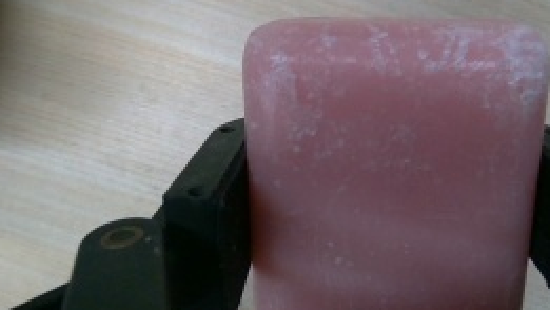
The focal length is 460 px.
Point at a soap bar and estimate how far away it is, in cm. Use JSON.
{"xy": [397, 104], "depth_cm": 7.2}
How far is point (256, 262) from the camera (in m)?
0.084
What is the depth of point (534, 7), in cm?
12.9
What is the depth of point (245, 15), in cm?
13.9
